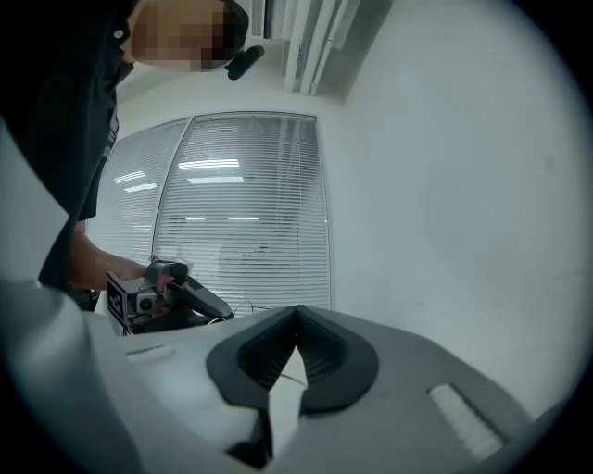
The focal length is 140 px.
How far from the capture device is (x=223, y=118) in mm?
808

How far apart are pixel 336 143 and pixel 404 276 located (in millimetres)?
891

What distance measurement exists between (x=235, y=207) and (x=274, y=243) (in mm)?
281

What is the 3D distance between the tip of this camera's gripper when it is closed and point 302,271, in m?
0.599

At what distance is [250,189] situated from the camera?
2.387 feet

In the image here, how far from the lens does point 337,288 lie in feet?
2.243

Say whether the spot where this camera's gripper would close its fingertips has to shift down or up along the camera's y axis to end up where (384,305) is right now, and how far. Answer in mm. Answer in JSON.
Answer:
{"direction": "down", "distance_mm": 257}

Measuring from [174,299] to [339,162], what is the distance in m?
0.965

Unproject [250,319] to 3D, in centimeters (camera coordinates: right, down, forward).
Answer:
(-2.9, 5.3, 7.8)

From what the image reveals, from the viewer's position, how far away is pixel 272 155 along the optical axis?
0.793m

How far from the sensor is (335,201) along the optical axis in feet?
2.576

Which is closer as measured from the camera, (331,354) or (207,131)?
(331,354)

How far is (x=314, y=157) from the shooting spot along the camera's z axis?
0.833 meters

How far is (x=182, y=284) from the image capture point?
0.162m

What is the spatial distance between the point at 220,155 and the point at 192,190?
0.280 meters

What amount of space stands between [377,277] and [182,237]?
986mm

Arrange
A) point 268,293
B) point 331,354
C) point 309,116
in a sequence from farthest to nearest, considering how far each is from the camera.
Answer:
1. point 309,116
2. point 268,293
3. point 331,354

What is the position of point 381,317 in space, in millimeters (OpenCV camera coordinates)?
(374, 366, 520)

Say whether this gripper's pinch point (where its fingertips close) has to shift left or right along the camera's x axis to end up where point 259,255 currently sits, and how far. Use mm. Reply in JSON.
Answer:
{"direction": "left", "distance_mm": 177}

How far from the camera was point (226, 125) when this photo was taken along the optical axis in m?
0.795

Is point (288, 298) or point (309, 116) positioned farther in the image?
point (309, 116)

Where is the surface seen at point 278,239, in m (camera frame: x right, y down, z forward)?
(-0.096, 0.020, 0.701)

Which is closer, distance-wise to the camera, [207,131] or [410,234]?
[410,234]

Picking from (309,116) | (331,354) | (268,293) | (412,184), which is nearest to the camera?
(331,354)

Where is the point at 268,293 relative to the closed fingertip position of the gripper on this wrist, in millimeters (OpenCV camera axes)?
(-134, 225, 534)

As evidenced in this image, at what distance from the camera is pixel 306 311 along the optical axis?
0.299ft

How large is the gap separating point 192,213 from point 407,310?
111.6 centimetres
